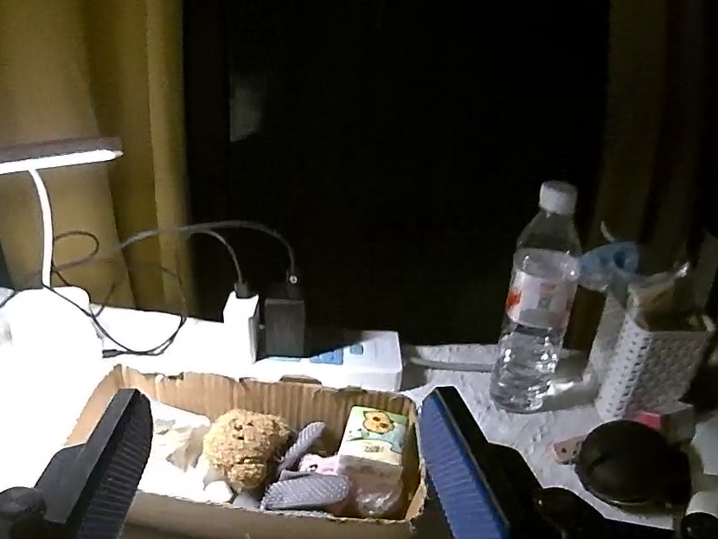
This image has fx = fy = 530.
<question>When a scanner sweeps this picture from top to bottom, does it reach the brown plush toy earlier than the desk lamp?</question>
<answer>No</answer>
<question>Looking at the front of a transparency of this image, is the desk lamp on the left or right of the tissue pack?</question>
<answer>Left</answer>
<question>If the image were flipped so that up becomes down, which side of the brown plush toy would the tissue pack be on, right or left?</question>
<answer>Right</answer>
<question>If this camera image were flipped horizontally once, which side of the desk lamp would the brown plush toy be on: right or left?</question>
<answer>Left</answer>
